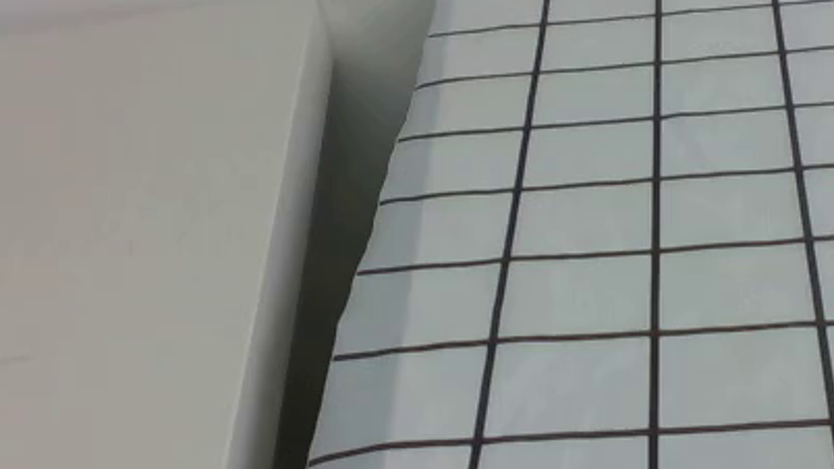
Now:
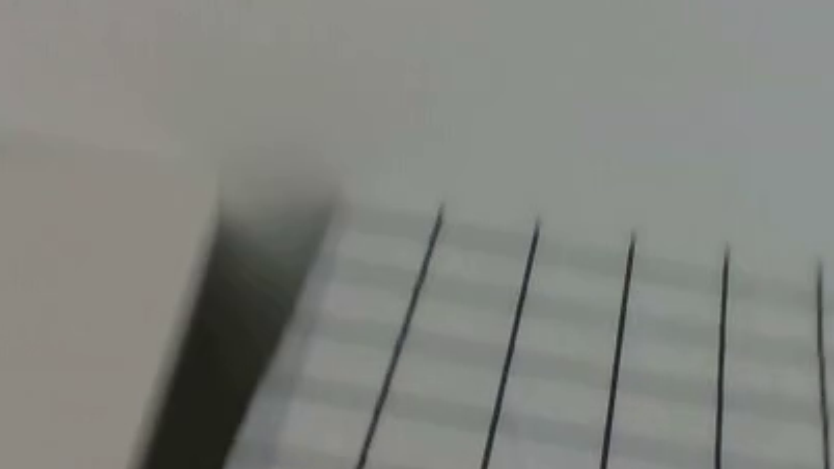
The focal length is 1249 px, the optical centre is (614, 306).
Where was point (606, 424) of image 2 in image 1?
[783, 99]
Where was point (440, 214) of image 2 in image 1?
out of view
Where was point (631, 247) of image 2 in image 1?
out of view
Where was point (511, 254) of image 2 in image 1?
out of view
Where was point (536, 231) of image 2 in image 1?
out of view
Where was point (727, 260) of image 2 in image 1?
out of view
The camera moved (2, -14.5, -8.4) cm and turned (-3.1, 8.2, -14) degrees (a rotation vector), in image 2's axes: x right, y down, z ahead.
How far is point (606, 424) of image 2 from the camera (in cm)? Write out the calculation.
In image 1: (783, 99)
Lens distortion: small
Corrected for the turn = (783, 99) rotated by (3.1, -8.2, 14) degrees = (659, 58)
Disparity in y = 58 - 424 = -366 px
Pixels from centre = 58 - 306 = -248 px
Depth = (focal length * move down - pixels from centre * move ahead) / disparity = (1249 * (-14.5) - (-248) * (-8.4)) / (-366) = (-18110.5 - 2083.2) / (-366) = -20193.7 / (-366) = 55.2 cm
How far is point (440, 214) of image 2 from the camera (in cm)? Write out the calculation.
In image 1: out of view, so can't triangulate
Depth ~ 63.5 cm
